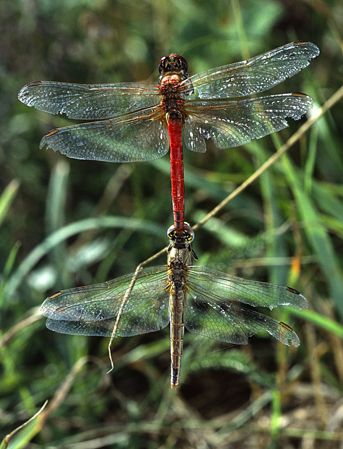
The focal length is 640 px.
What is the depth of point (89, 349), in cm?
21.0
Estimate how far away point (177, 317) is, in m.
0.142
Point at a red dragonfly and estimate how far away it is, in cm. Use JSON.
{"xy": [173, 111], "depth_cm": 13.8}
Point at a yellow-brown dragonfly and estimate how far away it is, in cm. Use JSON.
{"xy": [173, 304], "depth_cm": 14.2}
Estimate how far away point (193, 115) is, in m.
0.141
